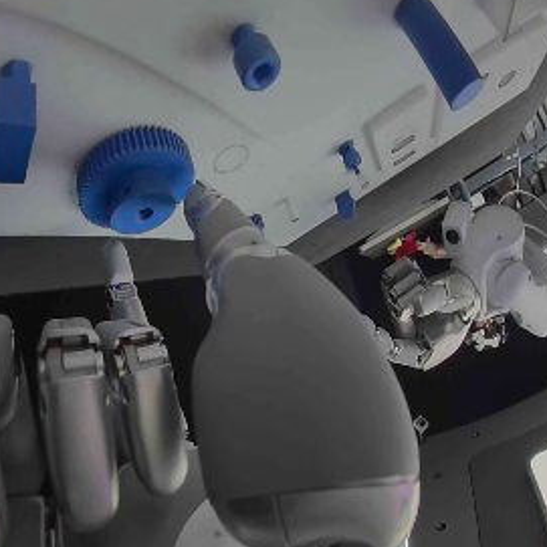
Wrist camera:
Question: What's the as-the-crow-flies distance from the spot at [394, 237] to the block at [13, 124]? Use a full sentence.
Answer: As the crow flies, the spot at [394, 237] to the block at [13, 124] is 1971mm.

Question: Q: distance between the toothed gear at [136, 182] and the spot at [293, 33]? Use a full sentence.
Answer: The distance from the toothed gear at [136, 182] to the spot at [293, 33] is 79mm.

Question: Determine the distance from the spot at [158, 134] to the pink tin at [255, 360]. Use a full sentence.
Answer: I can't spot any pink tin.

